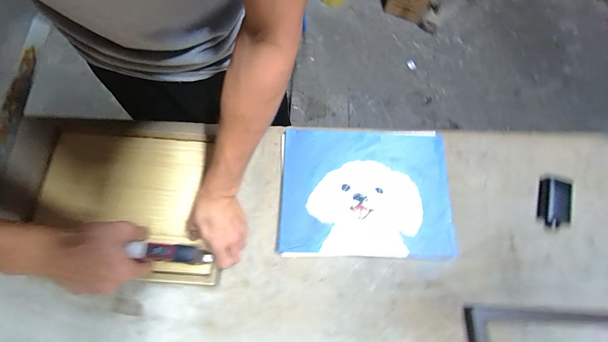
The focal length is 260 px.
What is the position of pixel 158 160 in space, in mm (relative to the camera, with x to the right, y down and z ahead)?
(-262, -18, 463)

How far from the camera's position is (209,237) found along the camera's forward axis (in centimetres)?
37.9

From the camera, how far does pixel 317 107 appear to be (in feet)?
4.457

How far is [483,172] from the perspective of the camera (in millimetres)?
492

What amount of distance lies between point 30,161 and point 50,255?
1.200 feet

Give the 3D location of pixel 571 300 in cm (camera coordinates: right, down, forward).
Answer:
(44.6, 21.6, 43.0)

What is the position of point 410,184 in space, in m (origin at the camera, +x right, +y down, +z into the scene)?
(0.197, 0.026, 0.479)

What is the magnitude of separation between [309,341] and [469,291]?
0.909ft

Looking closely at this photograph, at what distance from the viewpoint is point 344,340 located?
0.406 metres

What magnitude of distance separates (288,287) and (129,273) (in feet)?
0.754

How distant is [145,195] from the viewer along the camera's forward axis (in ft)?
1.459

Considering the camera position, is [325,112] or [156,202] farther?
[325,112]

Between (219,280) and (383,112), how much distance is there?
1182mm

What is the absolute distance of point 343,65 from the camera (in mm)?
1507

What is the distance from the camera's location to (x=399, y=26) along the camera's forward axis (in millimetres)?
1511

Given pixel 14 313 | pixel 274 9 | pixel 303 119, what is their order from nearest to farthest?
1. pixel 274 9
2. pixel 14 313
3. pixel 303 119

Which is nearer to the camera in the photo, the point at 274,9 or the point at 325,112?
the point at 274,9

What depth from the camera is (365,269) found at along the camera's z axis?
1.449 ft

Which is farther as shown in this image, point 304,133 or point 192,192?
point 304,133

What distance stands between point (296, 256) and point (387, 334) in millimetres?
190

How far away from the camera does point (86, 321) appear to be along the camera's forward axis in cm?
41.1

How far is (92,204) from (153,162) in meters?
0.120

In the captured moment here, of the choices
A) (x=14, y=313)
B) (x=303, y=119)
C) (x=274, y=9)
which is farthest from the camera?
(x=303, y=119)
